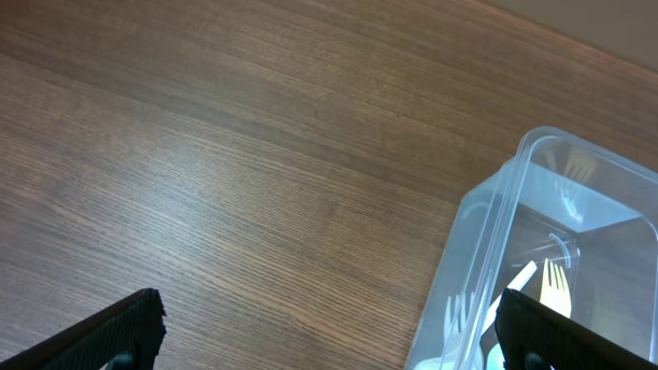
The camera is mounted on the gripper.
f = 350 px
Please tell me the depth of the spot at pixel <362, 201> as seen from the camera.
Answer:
293 millimetres from the camera.
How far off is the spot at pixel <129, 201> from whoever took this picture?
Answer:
The camera is 272 millimetres from the spot at pixel <129, 201>.
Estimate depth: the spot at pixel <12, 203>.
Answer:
263 millimetres or so.
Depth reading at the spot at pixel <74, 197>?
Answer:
269 millimetres or so.
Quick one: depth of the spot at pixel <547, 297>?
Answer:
Approximately 282 millimetres.
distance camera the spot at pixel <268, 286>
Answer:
About 263 millimetres from the camera.
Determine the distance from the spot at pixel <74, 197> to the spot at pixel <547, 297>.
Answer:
The distance is about 385 millimetres.
